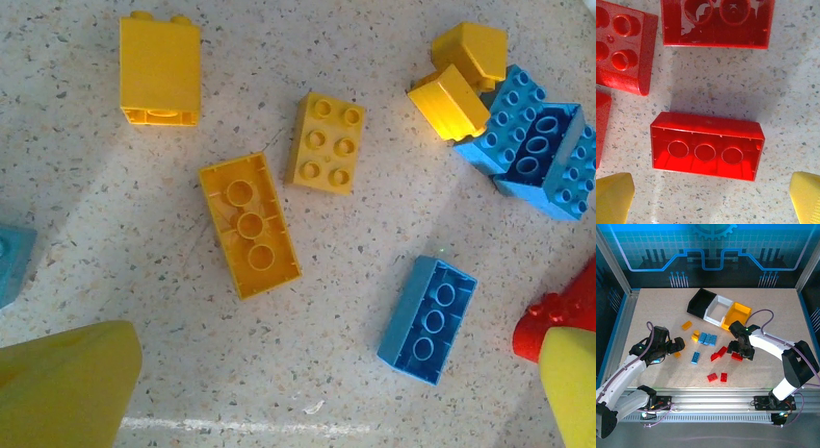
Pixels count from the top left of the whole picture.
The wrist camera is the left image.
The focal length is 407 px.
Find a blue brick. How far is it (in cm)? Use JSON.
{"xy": [427, 318], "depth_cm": 23.1}
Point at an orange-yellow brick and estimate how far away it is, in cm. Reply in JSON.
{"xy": [250, 225], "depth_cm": 19.4}
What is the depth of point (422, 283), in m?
0.225
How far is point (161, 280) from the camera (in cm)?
19.6
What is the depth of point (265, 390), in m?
0.212
